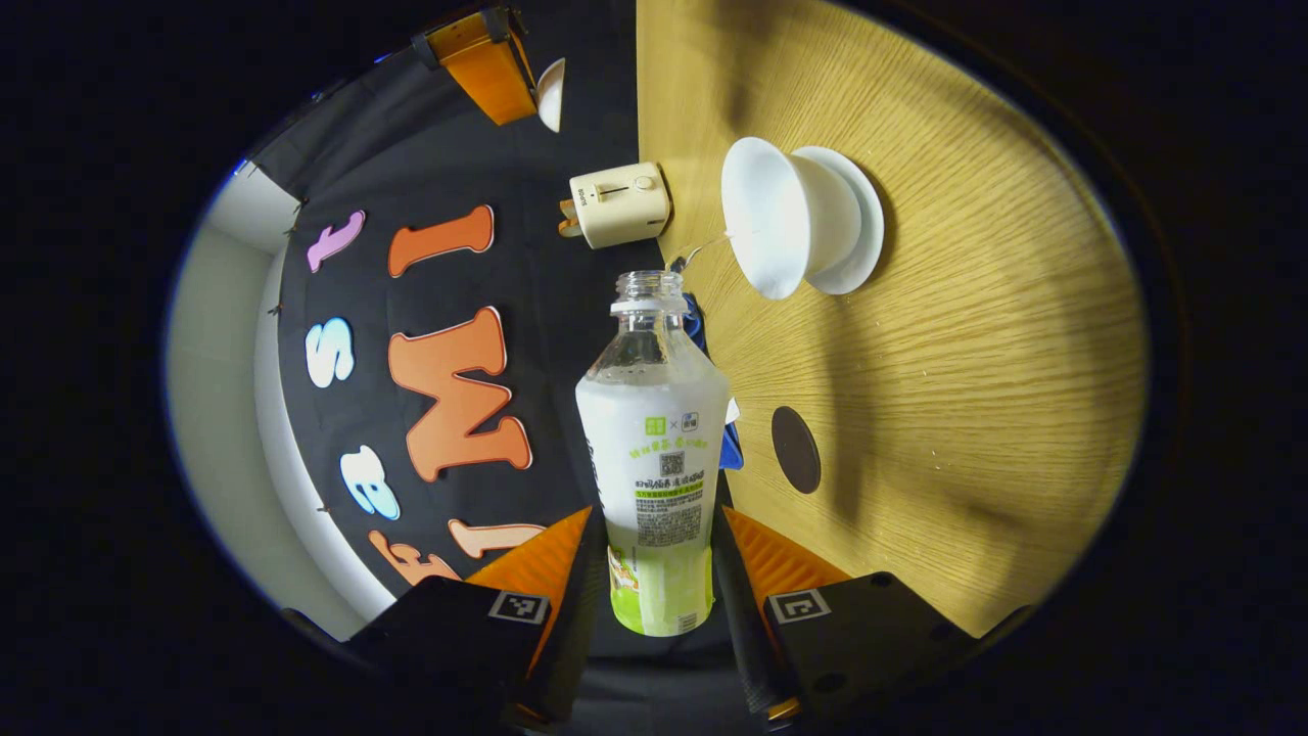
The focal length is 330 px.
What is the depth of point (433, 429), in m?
0.562
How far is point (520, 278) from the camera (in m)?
0.587
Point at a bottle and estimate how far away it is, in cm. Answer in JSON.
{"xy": [651, 389], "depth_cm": 9.5}
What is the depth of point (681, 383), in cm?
9.7
